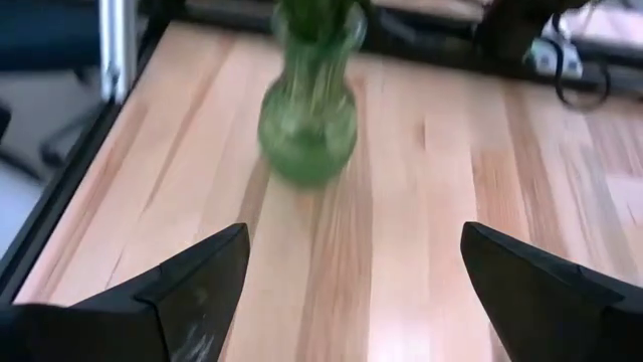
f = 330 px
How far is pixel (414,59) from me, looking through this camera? around 35.5 centimeters
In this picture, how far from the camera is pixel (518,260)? around 7.8 centimeters
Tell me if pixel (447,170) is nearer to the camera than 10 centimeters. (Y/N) N
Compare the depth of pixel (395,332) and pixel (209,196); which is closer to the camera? pixel (395,332)
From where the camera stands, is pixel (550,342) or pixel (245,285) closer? pixel (550,342)
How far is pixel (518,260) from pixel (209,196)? around 23.0 centimeters
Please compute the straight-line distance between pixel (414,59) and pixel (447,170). around 13.9 centimeters
